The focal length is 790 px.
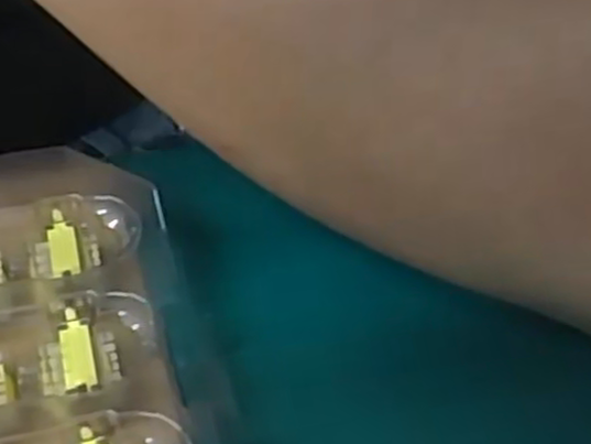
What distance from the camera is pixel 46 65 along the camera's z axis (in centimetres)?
43.7

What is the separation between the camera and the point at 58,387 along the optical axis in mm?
167

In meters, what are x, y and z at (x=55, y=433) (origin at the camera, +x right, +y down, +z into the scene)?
(-0.051, 0.045, 0.169)

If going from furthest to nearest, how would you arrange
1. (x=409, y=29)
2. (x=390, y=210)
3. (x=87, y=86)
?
(x=87, y=86)
(x=390, y=210)
(x=409, y=29)

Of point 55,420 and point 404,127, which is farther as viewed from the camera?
point 55,420

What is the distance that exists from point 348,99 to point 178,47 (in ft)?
0.106

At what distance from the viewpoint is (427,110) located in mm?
138

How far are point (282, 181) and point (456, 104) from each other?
0.042 meters

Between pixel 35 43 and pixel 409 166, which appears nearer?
pixel 409 166

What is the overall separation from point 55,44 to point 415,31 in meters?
0.347

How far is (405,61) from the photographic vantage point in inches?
5.39

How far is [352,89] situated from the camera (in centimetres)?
13.8

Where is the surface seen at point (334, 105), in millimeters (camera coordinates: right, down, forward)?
(7, -21, 140)

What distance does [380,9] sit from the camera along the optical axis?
137mm

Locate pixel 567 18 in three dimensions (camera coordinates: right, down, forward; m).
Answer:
(0.045, -0.034, 0.133)

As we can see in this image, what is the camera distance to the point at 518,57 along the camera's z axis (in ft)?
0.446

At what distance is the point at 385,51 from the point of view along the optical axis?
138mm

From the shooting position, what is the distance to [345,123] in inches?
5.55

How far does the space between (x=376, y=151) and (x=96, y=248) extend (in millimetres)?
83

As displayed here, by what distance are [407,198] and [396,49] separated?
0.097 ft

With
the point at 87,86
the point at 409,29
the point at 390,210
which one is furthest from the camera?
the point at 87,86

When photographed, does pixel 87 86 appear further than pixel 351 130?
Yes
